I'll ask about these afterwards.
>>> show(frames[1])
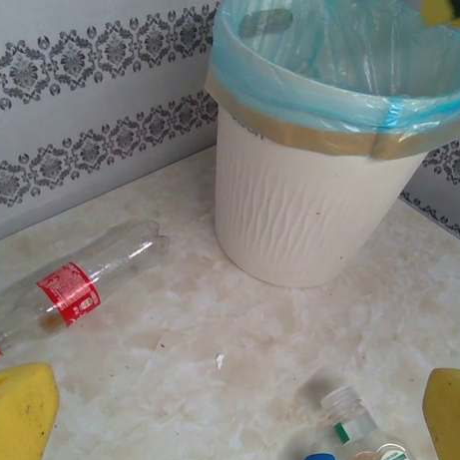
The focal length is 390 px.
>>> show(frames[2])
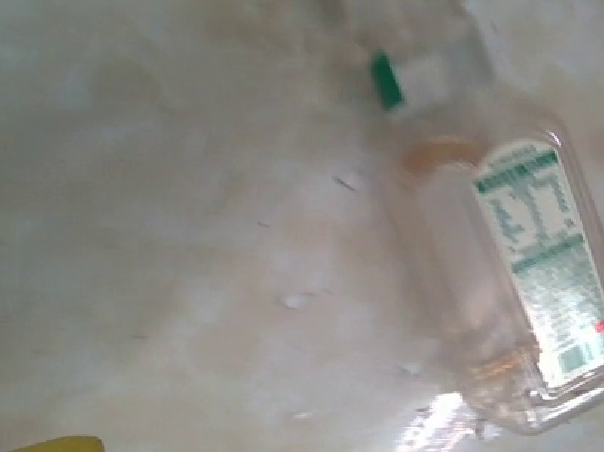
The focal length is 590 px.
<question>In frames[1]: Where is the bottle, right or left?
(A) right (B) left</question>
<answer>(B)</answer>
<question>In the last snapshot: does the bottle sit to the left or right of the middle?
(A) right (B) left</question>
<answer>(A)</answer>
